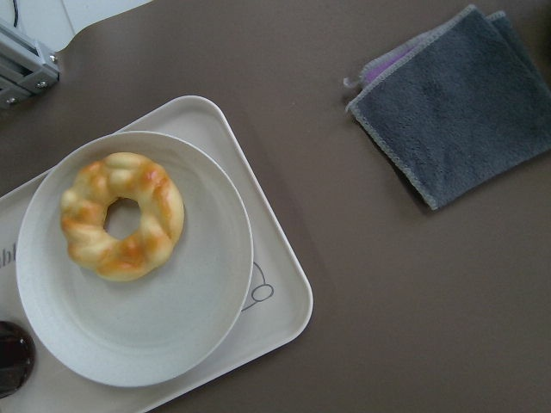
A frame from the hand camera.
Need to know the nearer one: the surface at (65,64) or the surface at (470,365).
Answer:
the surface at (470,365)
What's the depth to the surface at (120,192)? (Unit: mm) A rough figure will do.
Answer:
324 mm
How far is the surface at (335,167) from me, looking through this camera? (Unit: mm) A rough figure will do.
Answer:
325 mm
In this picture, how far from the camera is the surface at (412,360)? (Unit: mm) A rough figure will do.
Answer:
303 mm
